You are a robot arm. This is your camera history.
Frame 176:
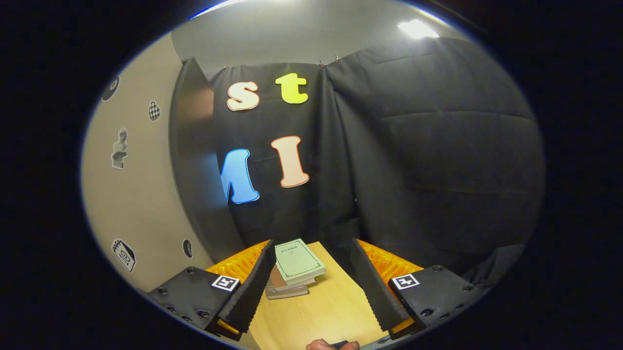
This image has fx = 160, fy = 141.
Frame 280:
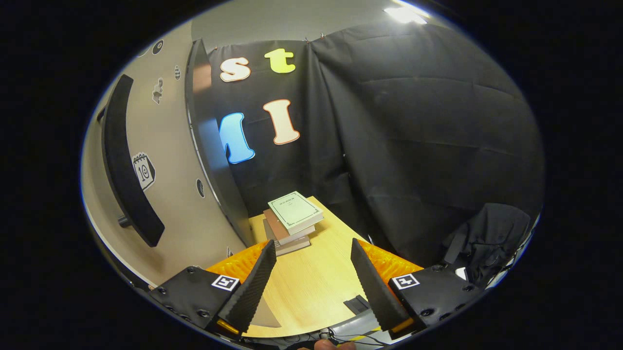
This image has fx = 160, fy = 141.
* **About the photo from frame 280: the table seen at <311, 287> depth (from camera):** 404 millimeters
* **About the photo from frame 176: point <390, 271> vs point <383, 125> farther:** point <383, 125>
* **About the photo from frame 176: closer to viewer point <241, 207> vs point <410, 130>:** point <410, 130>
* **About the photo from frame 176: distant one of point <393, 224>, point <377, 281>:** point <393, 224>
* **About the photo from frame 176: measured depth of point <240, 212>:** 731 millimeters
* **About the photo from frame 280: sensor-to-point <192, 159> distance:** 256 millimeters
